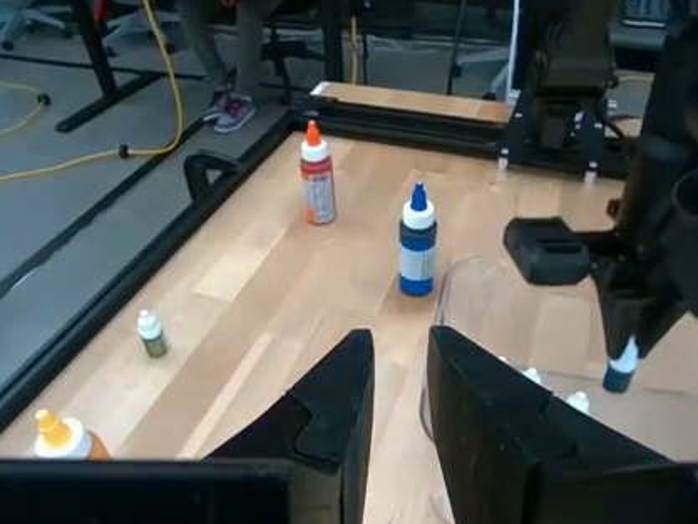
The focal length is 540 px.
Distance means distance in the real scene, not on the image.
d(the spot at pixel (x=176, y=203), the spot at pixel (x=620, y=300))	2.102 m
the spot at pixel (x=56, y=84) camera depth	3.217 m
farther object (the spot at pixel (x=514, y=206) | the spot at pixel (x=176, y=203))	The spot at pixel (x=176, y=203)
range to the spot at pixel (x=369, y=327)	0.519 m
